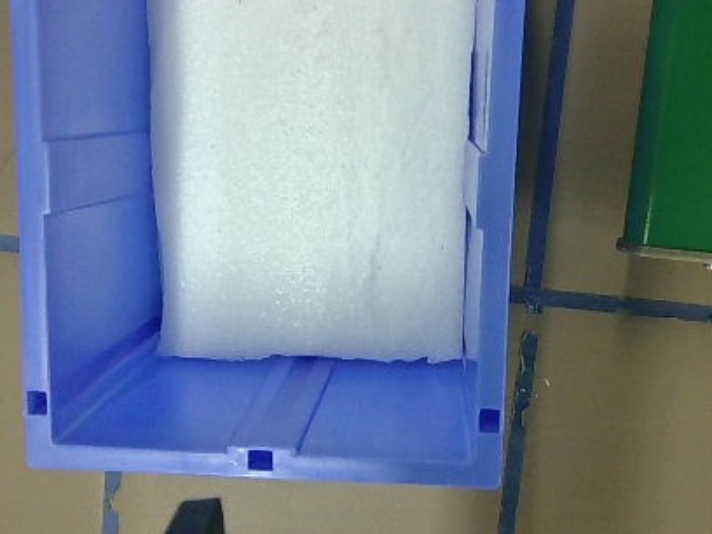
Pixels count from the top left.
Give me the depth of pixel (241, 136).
Approximately 17.0 inches.

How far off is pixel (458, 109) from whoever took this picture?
Approximately 16.5 inches.

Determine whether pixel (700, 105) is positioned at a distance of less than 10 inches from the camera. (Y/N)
N.

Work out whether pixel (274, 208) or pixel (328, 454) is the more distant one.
Pixel (274, 208).

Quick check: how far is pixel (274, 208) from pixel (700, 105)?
Approximately 8.7 inches.

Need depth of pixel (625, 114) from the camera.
Approximately 17.4 inches.

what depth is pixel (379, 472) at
Approximately 13.6 inches.

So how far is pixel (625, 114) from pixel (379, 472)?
Approximately 9.5 inches.

